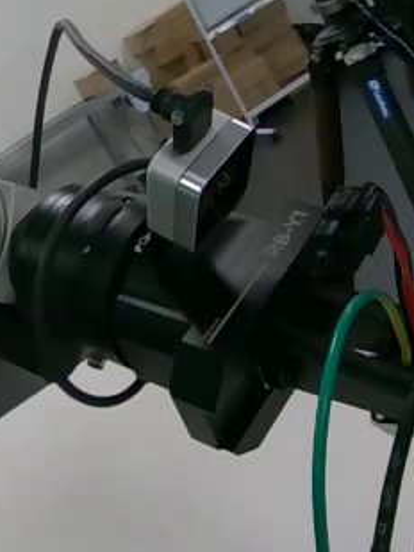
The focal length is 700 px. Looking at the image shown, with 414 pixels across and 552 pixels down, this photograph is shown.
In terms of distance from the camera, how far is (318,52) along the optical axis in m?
1.092

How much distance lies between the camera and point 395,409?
0.271 metres

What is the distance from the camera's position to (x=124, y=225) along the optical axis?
1.064 feet

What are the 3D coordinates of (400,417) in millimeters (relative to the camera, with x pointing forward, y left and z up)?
(262, -70, -52)

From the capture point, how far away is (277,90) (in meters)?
5.140

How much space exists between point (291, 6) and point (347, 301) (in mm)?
5257

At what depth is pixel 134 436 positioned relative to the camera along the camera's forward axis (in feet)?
3.064

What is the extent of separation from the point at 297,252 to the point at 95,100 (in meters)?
4.859

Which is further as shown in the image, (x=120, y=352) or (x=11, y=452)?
(x=11, y=452)

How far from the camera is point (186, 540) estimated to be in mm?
711

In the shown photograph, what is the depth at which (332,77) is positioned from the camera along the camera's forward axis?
1.130 metres

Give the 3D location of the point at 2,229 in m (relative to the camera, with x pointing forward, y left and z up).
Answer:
(0.366, 0.109, 0.025)

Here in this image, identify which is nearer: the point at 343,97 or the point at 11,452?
the point at 11,452

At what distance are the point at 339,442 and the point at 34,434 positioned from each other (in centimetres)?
54.1

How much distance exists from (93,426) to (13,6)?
14.567ft

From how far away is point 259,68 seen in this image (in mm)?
5069

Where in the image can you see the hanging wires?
[322, 495]

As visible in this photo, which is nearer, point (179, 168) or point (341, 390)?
point (179, 168)
